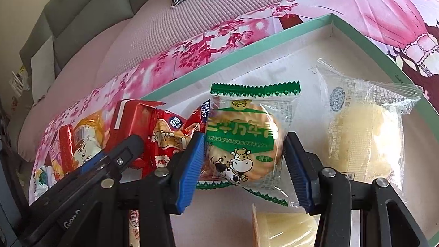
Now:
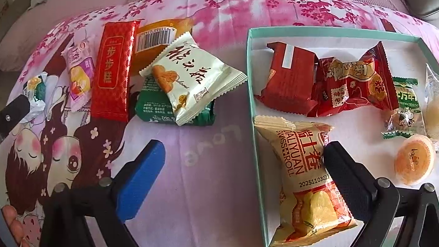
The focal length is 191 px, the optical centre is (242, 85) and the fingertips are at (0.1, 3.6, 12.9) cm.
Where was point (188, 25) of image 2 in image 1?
[97, 117]
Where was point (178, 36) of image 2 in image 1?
[87, 132]
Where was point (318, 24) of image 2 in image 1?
[191, 70]
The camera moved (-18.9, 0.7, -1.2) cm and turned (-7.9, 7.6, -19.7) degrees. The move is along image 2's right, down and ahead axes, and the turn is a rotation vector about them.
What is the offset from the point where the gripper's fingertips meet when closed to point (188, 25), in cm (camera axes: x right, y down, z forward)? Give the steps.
Match in image 1: (97, 117)
Lens distortion: too large to triangulate
Depth: about 21.1 cm
Right of the camera: about -6.4 cm
Down from the camera: about -7.1 cm
Offset = (right, down, depth) - fingertips = (-6.4, -7.1, 21.1) - (0.1, 3.6, 12.9) = (-6.5, -10.7, 8.2) cm
Would closing now pinch that exact spot? no
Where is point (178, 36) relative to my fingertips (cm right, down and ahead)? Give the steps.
Match in image 1: (87, 132)
Lens distortion: too large to triangulate
Depth: about 19.1 cm
Right of the camera: about -6.8 cm
Down from the camera: about -5.2 cm
Offset = (right, down, depth) - fingertips = (-6.8, -5.2, 19.1) - (0.1, 3.6, 12.9) = (-6.9, -8.8, 6.2) cm
Would closing now pinch that exact spot? no
